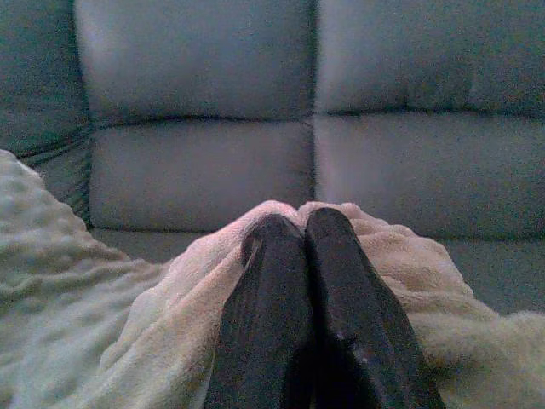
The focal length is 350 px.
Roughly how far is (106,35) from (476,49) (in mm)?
766

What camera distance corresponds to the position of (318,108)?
771 millimetres

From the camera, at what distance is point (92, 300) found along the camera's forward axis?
149 millimetres

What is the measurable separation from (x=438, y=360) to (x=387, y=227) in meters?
0.066

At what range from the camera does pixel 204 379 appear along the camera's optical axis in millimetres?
78

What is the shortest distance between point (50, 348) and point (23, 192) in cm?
12.2

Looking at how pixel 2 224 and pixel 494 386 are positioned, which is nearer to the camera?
pixel 494 386

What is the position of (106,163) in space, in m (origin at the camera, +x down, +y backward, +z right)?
(-0.091, -0.838, -0.405)

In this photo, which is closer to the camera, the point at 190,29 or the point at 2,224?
the point at 2,224

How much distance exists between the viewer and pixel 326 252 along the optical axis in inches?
2.93

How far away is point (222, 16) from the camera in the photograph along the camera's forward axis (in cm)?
70.0

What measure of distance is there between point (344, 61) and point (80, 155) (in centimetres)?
67.1

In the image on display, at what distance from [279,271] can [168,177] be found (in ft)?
2.525

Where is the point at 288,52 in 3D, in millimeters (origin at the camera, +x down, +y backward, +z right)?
(-311, -722, 33)

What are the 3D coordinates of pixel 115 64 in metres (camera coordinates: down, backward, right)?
(-0.300, -0.756, -0.347)

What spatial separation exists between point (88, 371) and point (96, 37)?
0.821 m

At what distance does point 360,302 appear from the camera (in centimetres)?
6.2

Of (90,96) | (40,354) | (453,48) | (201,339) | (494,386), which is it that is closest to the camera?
(494,386)

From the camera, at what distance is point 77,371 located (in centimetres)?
11.3

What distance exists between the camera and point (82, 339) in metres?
0.126

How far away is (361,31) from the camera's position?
2.254 ft

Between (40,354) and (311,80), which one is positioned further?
(311,80)

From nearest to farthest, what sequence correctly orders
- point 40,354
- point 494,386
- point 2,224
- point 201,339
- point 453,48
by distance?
point 494,386 < point 201,339 < point 40,354 < point 2,224 < point 453,48
